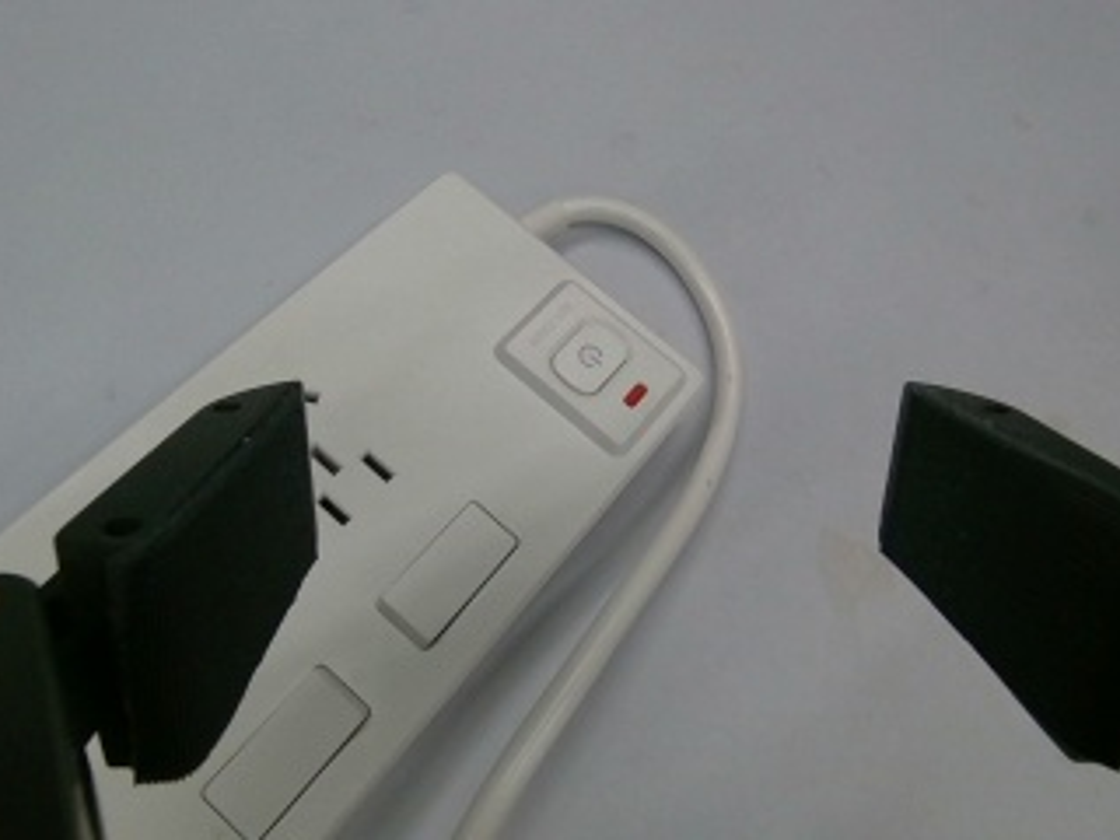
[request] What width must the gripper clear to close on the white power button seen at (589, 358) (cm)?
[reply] ~1.7 cm
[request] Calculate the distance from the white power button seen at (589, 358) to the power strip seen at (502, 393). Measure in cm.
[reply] ~2.2 cm
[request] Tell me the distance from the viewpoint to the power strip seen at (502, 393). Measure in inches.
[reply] ~6.7 in
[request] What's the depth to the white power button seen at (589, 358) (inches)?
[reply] ~6.9 in
